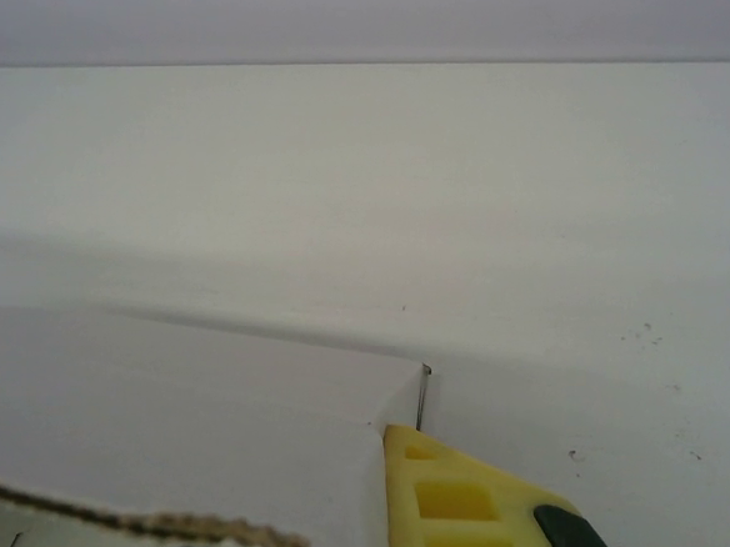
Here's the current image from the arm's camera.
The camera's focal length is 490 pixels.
Is the point at 215,182 nearer the camera than the point at 365,30, or is it the reverse?
A) the point at 215,182
B) the point at 365,30
Answer: A
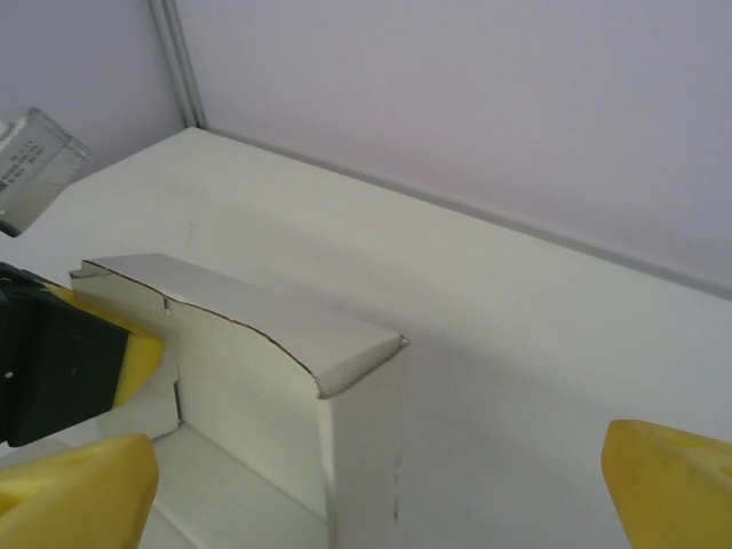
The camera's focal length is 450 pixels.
Is the point at 532,235 nearer the camera than the point at 353,301, or is it the reverse?
A) the point at 532,235
B) the point at 353,301
Answer: B
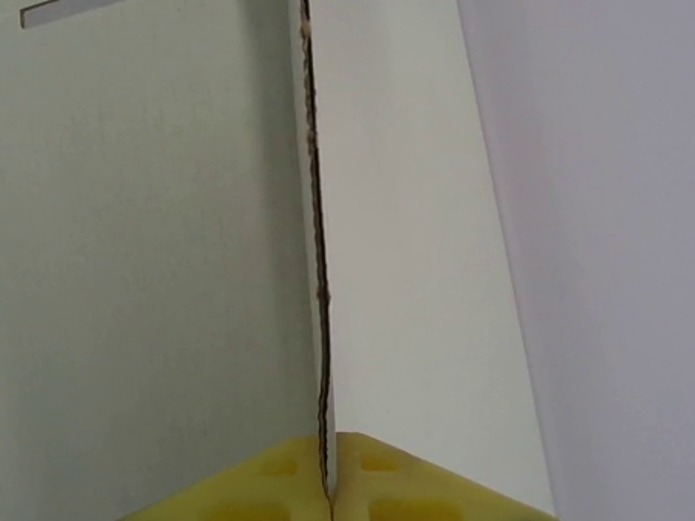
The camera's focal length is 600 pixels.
Is the point at 527,135 nearer the camera than the point at 336,463, or is it the reverse?
A) the point at 527,135
B) the point at 336,463
Answer: B
